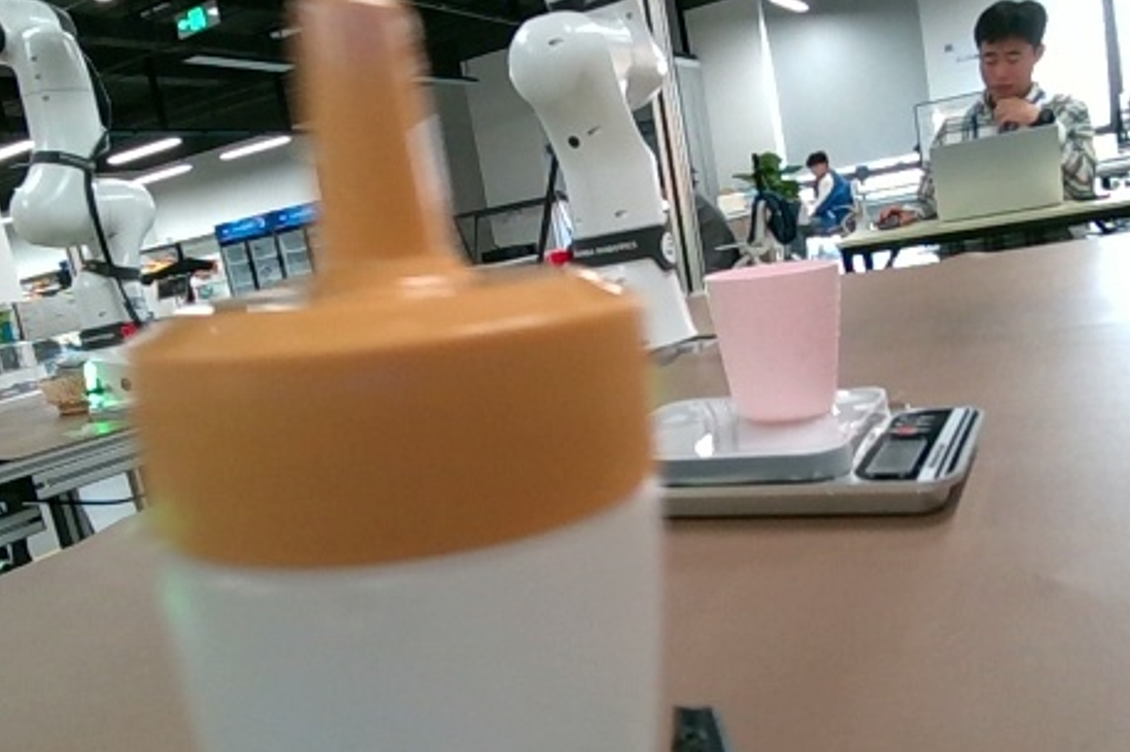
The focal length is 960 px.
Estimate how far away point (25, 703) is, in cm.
42.9
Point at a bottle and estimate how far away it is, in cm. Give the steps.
Location: (416, 674)
Edge pixels: (144, 455), (652, 424)
Span in the image = sqrt((652 - 144)^2 + (455 - 424)^2) = 509 px
True span: about 5.1 cm
Depth = focal length * true span / span in the image = 960 * 5.1 / 509 = 9.6 cm
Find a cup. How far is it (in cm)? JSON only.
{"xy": [772, 337], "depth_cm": 51.4}
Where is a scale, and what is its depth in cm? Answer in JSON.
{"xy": [886, 461], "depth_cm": 48.5}
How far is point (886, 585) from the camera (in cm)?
39.0
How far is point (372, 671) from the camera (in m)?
0.094
